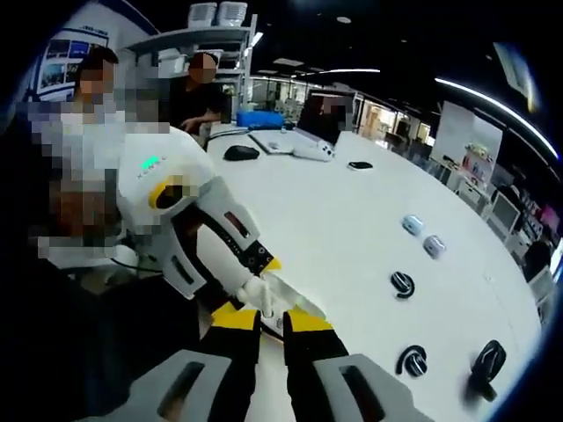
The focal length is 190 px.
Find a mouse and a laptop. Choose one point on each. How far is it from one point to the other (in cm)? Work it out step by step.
Mouse: at (239, 152), depth ≈ 48.0 cm
Laptop: at (281, 140), depth ≈ 65.9 cm
Gap in the image plane ≈ 17.3 cm
Depth gap = 65.9 - 48.0 = 17.9 cm
Total distance = sqrt(gap in the image plane^2 + depth gap^2) = sqrt(17.3^2 + 17.9^2) = 24.9 cm
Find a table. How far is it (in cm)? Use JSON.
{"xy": [352, 202], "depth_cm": 36.5}
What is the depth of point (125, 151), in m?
0.07
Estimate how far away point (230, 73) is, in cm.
139.3
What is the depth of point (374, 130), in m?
4.32
